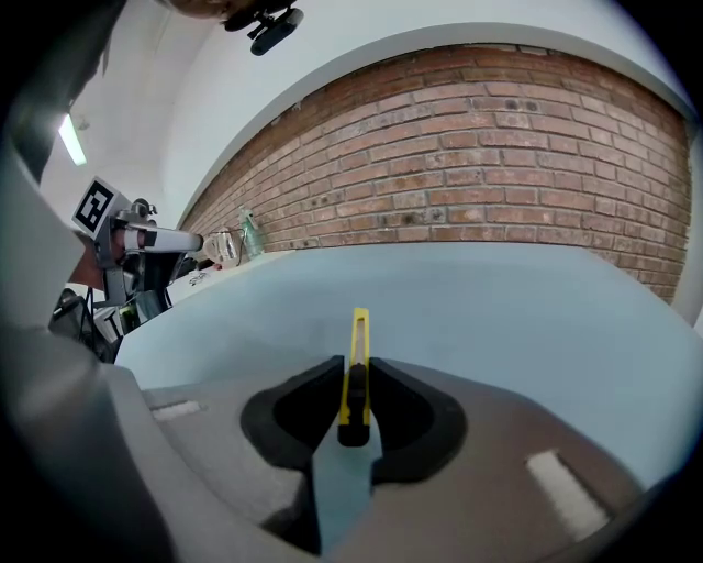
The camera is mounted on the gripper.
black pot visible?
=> No.
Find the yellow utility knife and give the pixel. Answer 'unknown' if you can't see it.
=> (357, 341)
